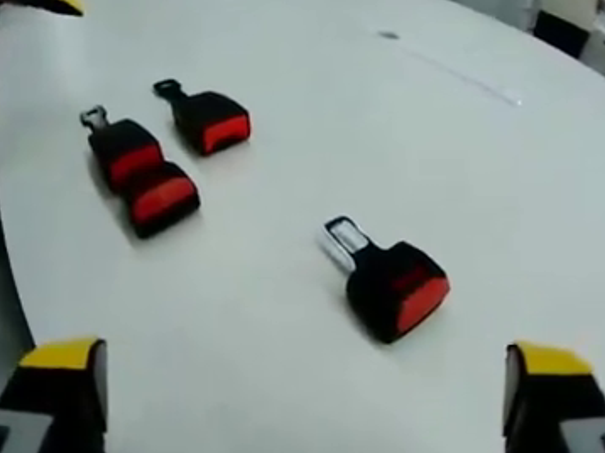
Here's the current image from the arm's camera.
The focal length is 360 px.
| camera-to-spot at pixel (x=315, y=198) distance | 11 inches |
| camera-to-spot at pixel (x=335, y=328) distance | 8 inches |
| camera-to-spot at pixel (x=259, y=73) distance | 16 inches |
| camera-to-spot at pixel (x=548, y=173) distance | 13 inches |
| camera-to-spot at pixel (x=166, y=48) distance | 18 inches |
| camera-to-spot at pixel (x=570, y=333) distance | 8 inches |
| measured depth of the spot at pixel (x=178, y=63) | 16 inches |
